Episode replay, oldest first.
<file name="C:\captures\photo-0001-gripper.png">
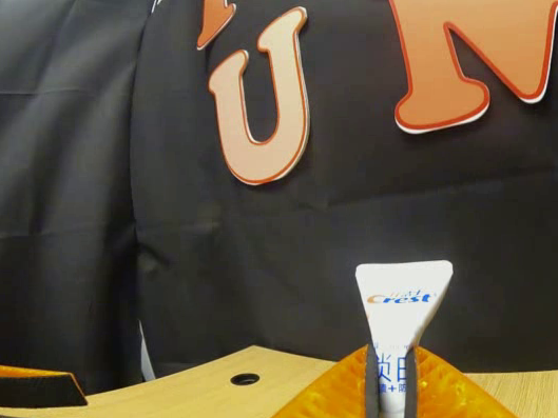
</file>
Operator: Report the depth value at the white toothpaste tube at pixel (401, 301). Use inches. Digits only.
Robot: 5.9
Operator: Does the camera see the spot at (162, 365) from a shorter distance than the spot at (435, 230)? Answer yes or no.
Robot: no
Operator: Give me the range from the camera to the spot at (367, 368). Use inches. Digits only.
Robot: 4.4
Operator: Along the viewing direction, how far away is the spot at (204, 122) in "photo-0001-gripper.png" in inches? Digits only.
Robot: 29.3
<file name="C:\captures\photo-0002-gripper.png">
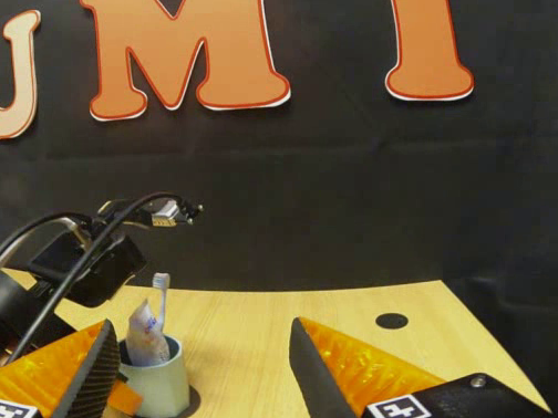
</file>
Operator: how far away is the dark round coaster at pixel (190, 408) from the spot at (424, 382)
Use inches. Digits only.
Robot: 13.9
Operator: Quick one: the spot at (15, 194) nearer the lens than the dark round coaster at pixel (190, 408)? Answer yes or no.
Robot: no
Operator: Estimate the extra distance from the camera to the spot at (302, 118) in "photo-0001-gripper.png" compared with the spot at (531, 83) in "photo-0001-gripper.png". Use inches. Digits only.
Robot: 10.1
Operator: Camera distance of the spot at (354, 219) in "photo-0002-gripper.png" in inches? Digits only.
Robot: 23.6
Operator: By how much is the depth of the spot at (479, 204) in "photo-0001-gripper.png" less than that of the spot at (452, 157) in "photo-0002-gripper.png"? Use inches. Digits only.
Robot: 8.1
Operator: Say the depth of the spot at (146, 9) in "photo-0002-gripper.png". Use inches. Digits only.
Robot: 19.1
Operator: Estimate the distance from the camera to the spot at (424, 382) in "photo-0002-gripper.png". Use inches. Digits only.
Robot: 3.8
